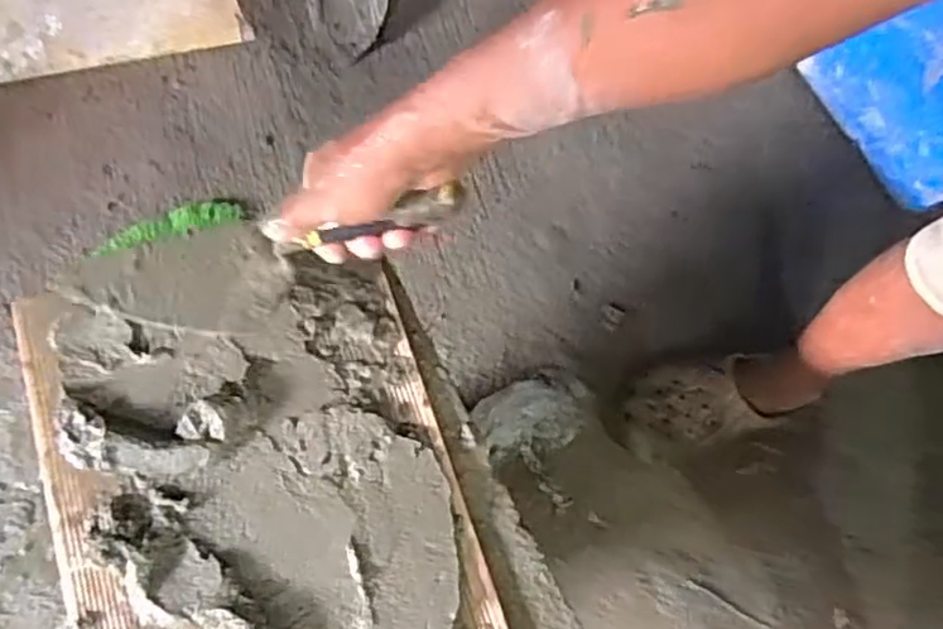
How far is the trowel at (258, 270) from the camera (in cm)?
54.4
